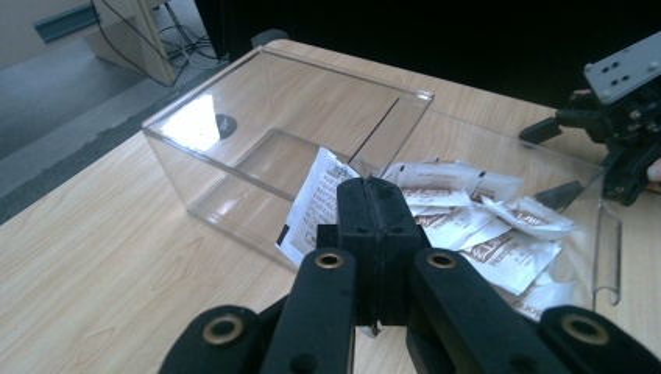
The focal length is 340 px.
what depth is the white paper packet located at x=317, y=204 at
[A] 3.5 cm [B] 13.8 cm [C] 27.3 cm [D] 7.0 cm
[B] 13.8 cm
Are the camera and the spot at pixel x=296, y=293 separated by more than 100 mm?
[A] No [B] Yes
[A] No
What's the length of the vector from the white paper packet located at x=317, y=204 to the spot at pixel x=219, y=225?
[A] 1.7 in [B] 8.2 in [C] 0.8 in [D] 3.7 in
[B] 8.2 in
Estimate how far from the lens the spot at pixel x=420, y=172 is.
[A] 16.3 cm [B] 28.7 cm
[B] 28.7 cm
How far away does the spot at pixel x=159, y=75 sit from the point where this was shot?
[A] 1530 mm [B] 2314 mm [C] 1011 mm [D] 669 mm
[A] 1530 mm
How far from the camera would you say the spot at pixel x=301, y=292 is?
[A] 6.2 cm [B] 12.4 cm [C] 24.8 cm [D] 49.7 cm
[A] 6.2 cm
